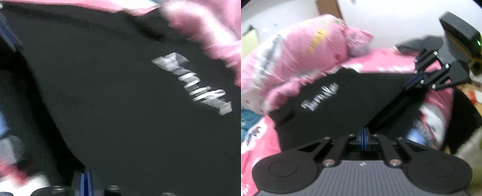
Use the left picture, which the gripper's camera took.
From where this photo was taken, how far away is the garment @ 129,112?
26.8 centimeters.

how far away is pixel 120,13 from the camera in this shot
51.6 centimeters.

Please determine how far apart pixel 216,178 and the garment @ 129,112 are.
12.0 centimeters.

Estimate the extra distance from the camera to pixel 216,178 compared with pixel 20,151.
7.8 centimeters.

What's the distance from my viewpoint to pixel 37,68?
25.0 centimeters.

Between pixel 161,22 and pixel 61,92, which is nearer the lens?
Pixel 61,92.

